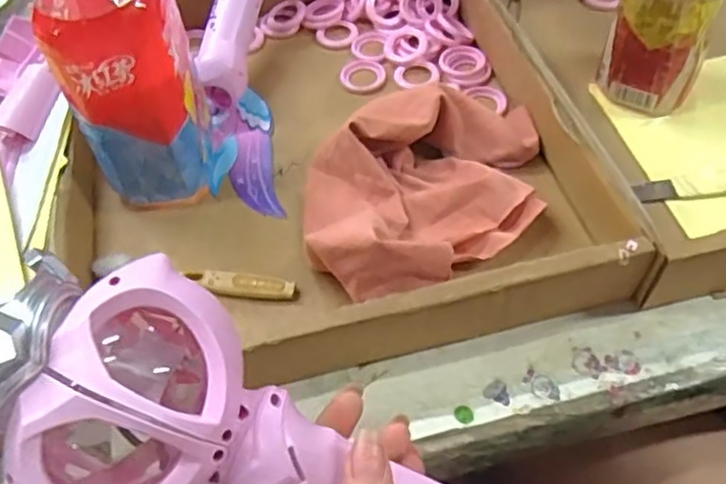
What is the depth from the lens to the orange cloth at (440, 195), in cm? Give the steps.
Edges: (303, 204), (546, 204)
Physical size parallel to the image plane ≈ 16.0 cm
Apparent size = 546 - 303 = 243 px
Focal length ≈ 680 px
Depth = focal length * physical size / apparent size = 680 * 16.0 / 243 = 44.8 cm
